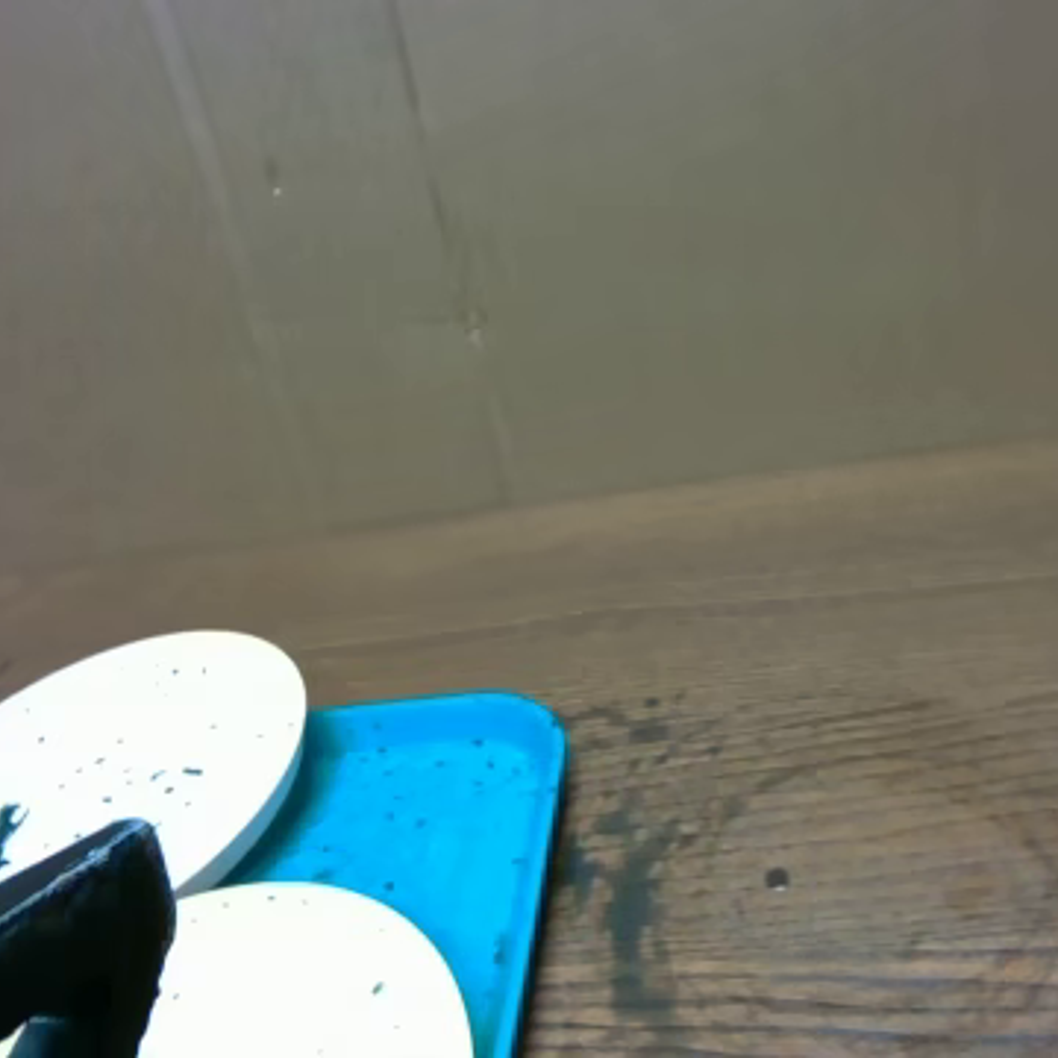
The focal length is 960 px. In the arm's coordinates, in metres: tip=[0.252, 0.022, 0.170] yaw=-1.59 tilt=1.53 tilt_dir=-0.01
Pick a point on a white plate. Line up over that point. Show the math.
White plate: at (72, 762)
Spot straight below the gripper: below the image
Offset right in the image: about -0.286 m
Offset up in the image: about 0.267 m
Image right, in the arm's axes = (cos(yaw), sin(yaw)) = (cos(-1.59), sin(-1.59)) = (-0.019, -1.000)
Image up, in the arm's axes = (-sin(yaw), cos(yaw)) = (1.000, -0.019)
Move = offset right * image right + offset up * image up = -0.286 * (-0.019, -1.000) + 0.267 * (1.000, -0.019) = (0.272, 0.281) m
New position = tip + move = (0.252, 0.022) + (0.272, 0.281) = (0.524, 0.303) m
Length of the move = sqrt(0.272^2 + 0.281^2) = 0.391 m
Already lined up (within 0.02 m)? 0.391 >= 0.02, so no
